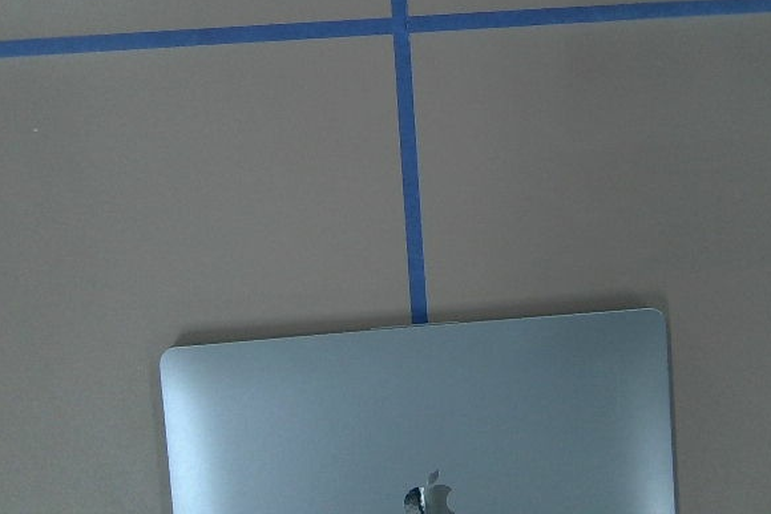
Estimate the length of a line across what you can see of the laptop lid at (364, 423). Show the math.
True span ≈ 30.6 cm
Edge pixels: (166, 432), (669, 411)
Span in pixels = √((669 − 166)² + (432 − 411)²) = 503 px
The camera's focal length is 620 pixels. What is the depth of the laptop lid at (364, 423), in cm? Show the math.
Depth = focal length × true span / span in pixels = 620 × 30.6 / 503 = 37.7 cm
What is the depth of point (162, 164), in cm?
37.2
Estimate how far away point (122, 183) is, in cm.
37.2
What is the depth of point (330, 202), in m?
0.376
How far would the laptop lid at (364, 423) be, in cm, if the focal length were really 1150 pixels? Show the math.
Depth = focal length × true span / span in pixels = 1150 × 30.6 / 503 = 70.0 cm
